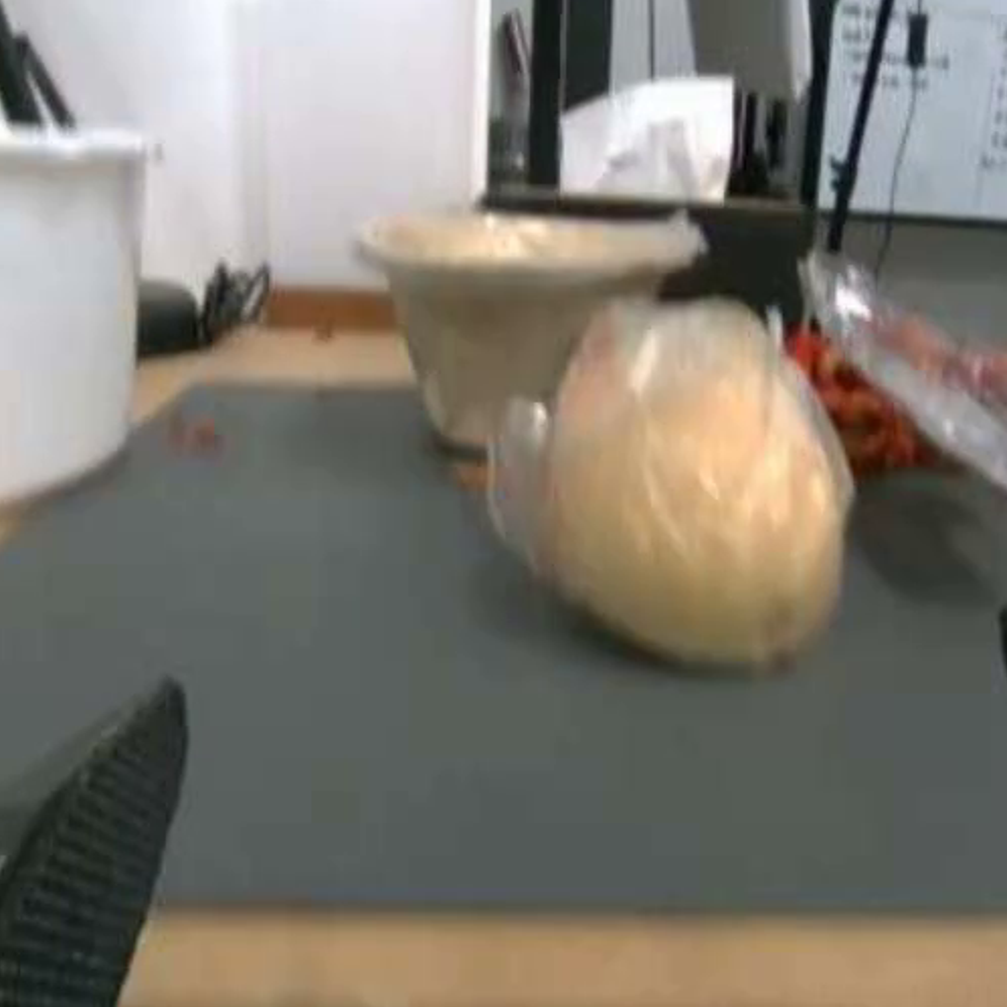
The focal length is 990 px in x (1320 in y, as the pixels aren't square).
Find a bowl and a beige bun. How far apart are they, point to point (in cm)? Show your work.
Bowl: at (496, 294), depth ≈ 36.3 cm
Beige bun: at (698, 482), depth ≈ 23.0 cm
Offset in the image plane ≈ 7.9 cm
Depth offset = 36.3 - 23.0 = 13.3 cm
Total distance = √(offset in the image plane² + depth offset²) = √(7.9² + 13.3²) = 15.5 cm
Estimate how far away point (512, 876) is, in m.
0.176
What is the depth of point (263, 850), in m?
0.179
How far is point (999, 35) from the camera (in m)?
2.438
